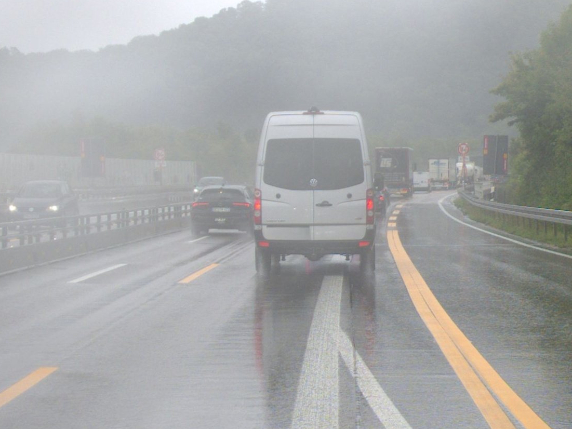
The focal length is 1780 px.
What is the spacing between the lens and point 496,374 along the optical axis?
1377 cm

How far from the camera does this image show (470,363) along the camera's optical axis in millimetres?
14663

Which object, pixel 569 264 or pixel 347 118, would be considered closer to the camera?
pixel 347 118

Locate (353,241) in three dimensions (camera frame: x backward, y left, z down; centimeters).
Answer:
(-2788, -106, 42)

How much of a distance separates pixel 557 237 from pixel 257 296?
1876 centimetres

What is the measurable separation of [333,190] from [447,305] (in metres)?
7.25

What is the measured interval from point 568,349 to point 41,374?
24237 millimetres

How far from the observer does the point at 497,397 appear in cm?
1227

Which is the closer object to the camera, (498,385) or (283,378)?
(498,385)

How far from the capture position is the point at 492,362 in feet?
48.2

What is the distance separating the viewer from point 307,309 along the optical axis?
27945 mm

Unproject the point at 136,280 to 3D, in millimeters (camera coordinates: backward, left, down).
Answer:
(-27944, 2336, 1027)

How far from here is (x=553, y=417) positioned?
11.2 metres

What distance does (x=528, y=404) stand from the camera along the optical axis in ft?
39.3

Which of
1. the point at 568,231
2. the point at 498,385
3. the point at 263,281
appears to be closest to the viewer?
the point at 498,385

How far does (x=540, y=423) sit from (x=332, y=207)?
1690 cm

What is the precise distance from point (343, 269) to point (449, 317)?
361 inches

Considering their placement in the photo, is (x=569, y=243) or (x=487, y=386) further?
(x=569, y=243)

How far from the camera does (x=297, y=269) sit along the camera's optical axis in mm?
28457

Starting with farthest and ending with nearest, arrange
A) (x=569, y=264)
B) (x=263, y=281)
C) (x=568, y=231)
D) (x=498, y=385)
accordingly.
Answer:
(x=568, y=231) > (x=569, y=264) > (x=263, y=281) > (x=498, y=385)

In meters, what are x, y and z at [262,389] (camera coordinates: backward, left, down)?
(-27.88, 0.37, 2.72)

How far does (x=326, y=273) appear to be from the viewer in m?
27.9

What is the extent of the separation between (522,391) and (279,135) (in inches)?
618
